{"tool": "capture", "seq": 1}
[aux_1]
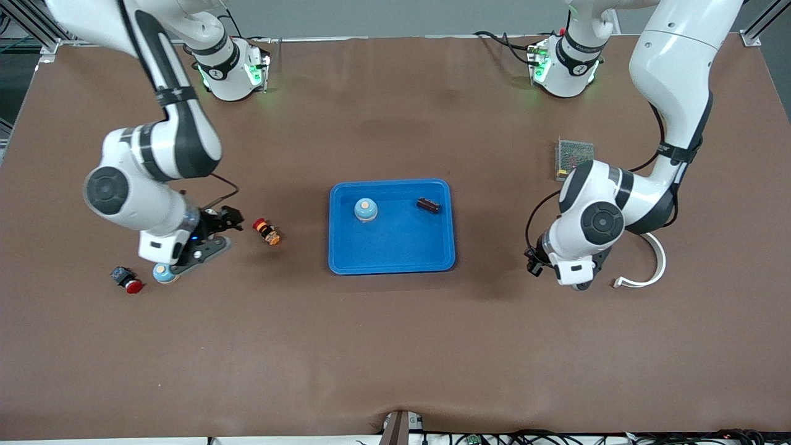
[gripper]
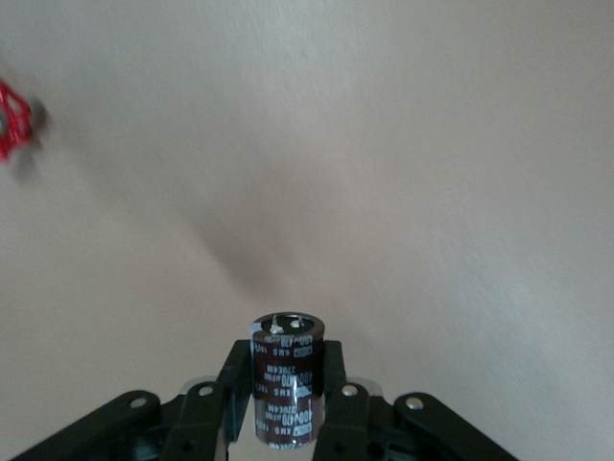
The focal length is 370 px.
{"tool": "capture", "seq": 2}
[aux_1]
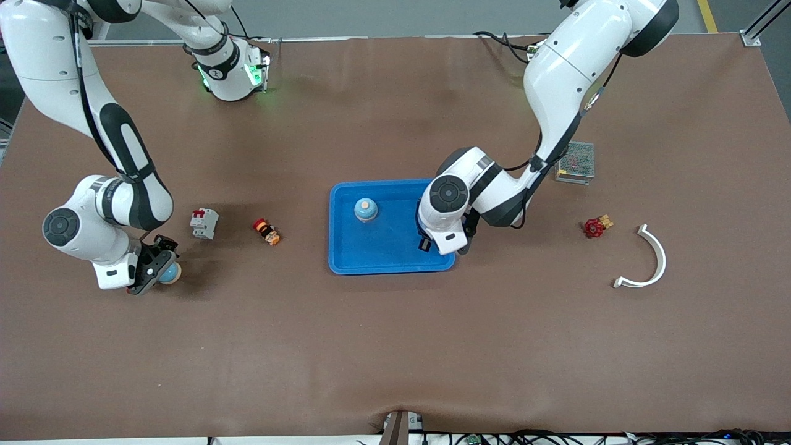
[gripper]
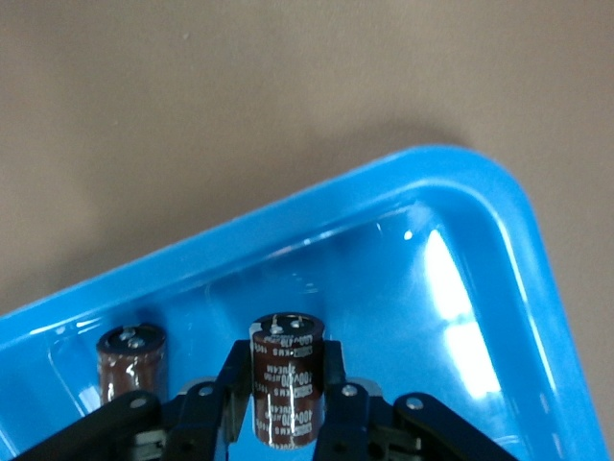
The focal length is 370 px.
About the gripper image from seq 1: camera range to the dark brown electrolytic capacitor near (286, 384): 14.0 cm
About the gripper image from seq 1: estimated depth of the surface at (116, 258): 24.1 cm
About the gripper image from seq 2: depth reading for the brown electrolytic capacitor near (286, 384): 13.8 cm
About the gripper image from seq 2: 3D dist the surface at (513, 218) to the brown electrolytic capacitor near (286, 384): 9.9 cm
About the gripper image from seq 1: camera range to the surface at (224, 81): 21.1 cm
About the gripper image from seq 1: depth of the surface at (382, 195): 21.4 cm
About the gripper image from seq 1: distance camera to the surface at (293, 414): 14.2 cm
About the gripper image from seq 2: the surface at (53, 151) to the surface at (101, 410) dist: 12.8 cm
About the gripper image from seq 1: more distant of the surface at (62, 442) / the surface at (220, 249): the surface at (220, 249)
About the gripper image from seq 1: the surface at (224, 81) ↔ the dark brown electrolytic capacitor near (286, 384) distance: 16.5 cm
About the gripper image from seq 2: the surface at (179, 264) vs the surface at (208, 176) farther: the surface at (208, 176)
